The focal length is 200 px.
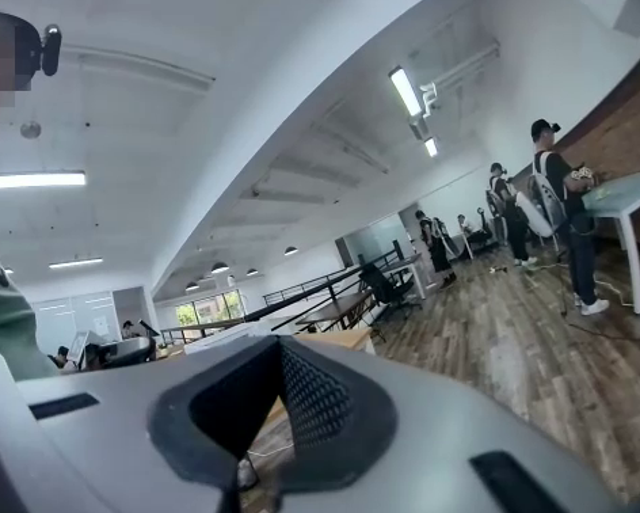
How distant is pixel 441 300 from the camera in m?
3.275

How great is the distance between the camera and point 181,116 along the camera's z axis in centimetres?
191.4

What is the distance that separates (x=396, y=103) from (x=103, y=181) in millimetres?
5330

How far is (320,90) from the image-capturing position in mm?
1001

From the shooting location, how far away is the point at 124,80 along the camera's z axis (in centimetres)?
106.6

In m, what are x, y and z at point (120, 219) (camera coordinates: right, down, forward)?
(-4.334, -0.757, 3.159)

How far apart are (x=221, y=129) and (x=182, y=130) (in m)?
1.225

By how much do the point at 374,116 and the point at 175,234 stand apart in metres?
4.112

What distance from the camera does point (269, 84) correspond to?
118.8 centimetres

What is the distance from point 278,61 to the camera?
3.630 ft

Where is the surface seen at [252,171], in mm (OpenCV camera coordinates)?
(-544, -705, 1547)

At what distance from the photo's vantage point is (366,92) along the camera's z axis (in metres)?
2.722

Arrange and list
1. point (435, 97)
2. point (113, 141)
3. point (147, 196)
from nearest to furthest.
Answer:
point (113, 141)
point (435, 97)
point (147, 196)

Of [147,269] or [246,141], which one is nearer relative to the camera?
[246,141]

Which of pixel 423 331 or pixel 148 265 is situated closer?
pixel 423 331

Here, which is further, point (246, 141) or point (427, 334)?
point (427, 334)

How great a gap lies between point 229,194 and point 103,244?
16.618ft

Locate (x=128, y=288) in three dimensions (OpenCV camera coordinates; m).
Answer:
(-4.999, 0.966, 4.001)

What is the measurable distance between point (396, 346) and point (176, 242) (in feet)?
11.141

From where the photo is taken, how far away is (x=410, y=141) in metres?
4.781

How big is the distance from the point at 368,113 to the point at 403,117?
967 mm

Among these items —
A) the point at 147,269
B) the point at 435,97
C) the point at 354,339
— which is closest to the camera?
the point at 354,339

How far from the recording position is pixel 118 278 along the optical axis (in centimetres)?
384.3
